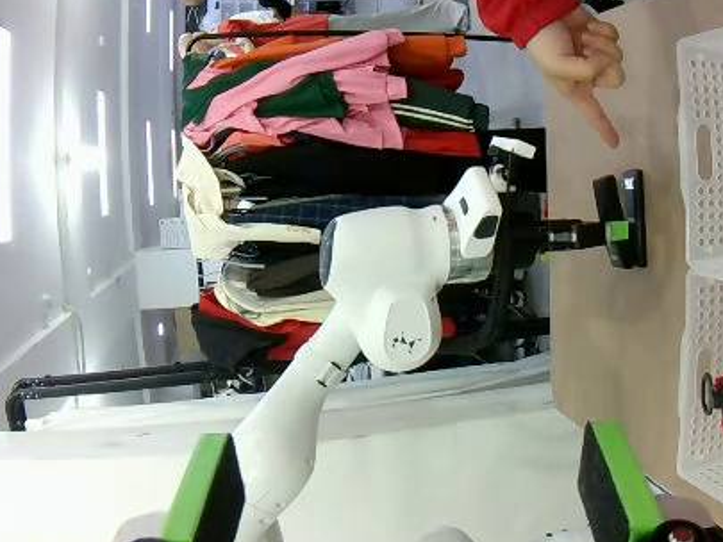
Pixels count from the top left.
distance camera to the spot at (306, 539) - 1.698 metres
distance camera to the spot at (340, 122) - 1.810 metres
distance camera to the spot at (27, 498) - 1.559 metres
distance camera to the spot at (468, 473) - 1.919 metres
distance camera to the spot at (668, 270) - 0.687 metres
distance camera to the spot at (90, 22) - 4.354 metres
